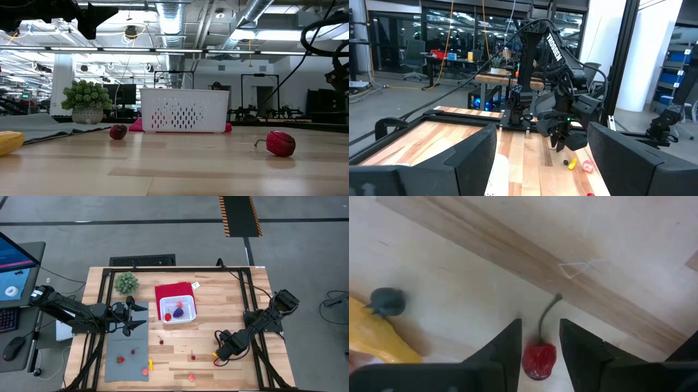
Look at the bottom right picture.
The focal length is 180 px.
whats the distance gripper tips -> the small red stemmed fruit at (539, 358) Something like 2.0 cm.
